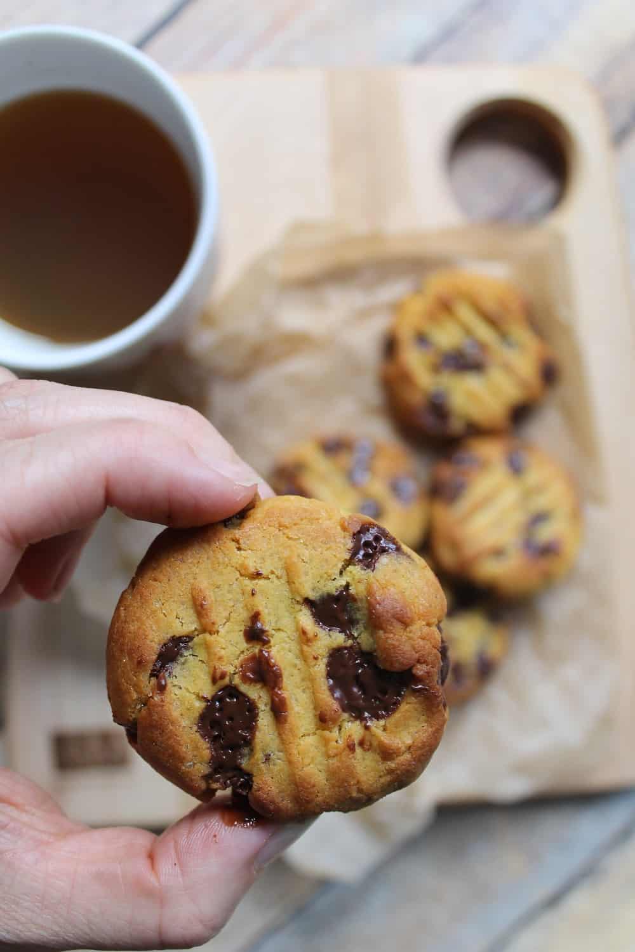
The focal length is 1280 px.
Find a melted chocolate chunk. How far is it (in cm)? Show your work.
Position in the image: (228, 737)
Edge pixels: (228, 685), (233, 790)
Apparent span = sqrt((233 - 228)^2 + (790 - 685)^2) = 105 px
True span ≈ 2.1 cm
Distance = focal length * true span / apparent span = 1280 * 2.1 / 105 = 25.6 cm
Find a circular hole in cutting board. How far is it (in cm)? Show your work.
Position in the image: (509, 162)
Edge pixels: (473, 220), (543, 108)
Apparent span = sqrt((543 - 473)^2 + (220 - 108)^2) = 132 px
True span ≈ 4.0 cm
Distance = focal length * true span / apparent span = 1280 * 4.0 / 132 = 38.8 cm
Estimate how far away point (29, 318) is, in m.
0.322
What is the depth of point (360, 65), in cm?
38.7
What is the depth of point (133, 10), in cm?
38.0
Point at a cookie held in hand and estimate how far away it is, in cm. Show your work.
Position in the image: (281, 659)
Edge pixels: (110, 639), (444, 679)
Apparent span = sqrt((444 - 110)^2 + (679 - 639)^2) = 336 px
True span ≈ 6.7 cm
Distance = focal length * true span / apparent span = 1280 * 6.7 / 336 = 25.5 cm
